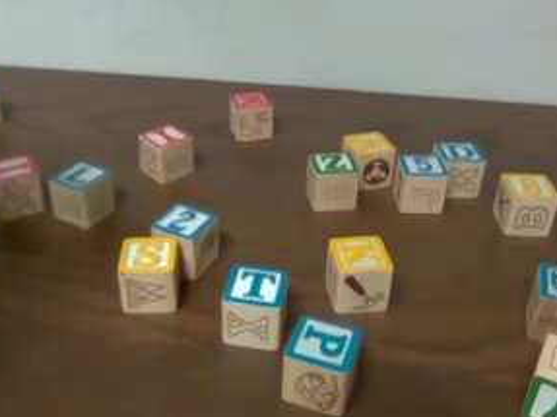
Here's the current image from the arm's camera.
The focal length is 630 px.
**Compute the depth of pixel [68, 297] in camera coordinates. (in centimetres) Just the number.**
35.3

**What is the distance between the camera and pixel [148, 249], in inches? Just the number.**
13.5

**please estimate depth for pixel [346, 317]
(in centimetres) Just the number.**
35.2

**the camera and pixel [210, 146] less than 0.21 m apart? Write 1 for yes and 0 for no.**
0

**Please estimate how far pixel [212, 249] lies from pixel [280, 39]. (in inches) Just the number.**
11.1

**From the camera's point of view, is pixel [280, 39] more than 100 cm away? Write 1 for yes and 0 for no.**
0

